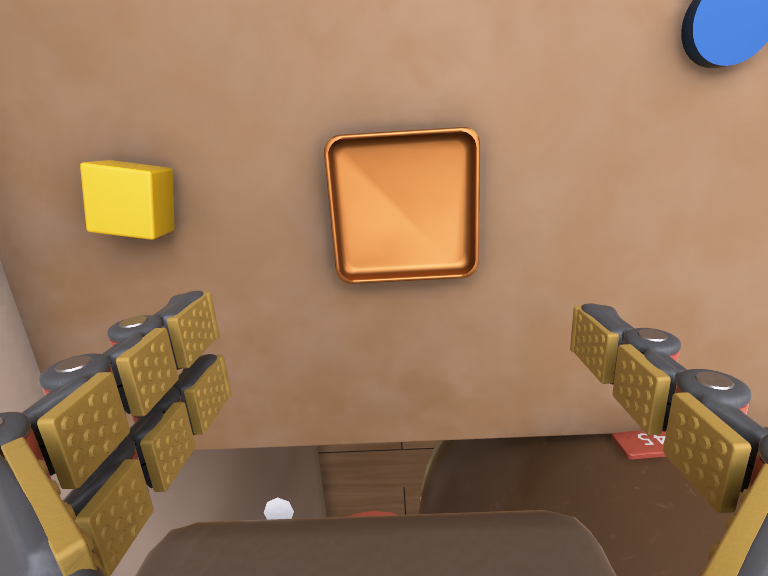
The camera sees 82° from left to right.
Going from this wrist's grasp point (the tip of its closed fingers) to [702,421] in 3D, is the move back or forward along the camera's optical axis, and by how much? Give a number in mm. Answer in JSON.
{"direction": "back", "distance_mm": 71}

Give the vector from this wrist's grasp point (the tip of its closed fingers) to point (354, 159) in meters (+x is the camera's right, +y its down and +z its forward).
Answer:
(-0.022, -0.095, 0.097)

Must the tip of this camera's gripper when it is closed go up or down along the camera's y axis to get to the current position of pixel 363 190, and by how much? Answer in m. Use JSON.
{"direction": "up", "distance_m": 0.078}

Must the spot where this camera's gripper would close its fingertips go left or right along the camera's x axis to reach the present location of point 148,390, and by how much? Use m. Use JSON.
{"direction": "left", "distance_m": 0.068}

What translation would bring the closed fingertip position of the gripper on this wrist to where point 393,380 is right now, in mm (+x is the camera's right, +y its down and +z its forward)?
(3, 49, 151)

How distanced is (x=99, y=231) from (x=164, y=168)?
52 millimetres

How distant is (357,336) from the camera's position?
0.308 m

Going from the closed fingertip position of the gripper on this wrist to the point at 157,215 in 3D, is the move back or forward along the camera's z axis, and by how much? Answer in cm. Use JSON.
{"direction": "forward", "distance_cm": 9.1}

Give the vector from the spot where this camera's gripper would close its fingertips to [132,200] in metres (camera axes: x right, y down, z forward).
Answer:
(-0.147, -0.068, 0.083)

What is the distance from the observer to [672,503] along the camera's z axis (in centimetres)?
27.2

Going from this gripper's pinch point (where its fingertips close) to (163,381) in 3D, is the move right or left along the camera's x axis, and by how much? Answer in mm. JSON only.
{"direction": "left", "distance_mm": 69}

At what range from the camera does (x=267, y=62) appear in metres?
0.252

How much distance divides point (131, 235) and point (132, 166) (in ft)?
0.130

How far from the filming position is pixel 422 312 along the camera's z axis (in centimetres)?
30.2

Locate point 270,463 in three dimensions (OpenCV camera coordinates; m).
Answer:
(-0.220, 0.340, 0.852)

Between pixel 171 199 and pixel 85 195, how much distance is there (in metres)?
0.044

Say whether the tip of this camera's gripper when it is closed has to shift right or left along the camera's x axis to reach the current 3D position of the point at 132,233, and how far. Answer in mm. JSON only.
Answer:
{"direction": "left", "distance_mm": 151}

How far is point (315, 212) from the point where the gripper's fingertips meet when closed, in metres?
0.139

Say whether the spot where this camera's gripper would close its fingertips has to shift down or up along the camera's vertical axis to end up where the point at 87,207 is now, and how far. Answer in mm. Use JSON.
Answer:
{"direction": "up", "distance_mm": 64}

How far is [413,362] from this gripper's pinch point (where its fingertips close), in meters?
0.151
